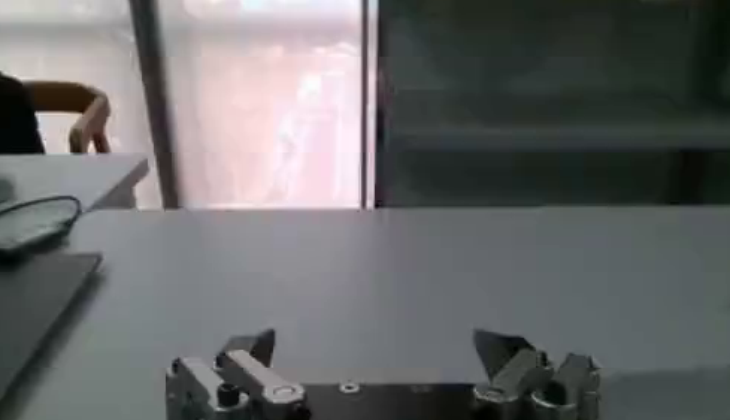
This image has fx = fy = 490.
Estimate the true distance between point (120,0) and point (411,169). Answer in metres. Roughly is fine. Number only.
1.0

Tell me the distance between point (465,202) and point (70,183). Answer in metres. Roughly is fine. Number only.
1.1

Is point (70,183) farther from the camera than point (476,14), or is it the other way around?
point (476,14)

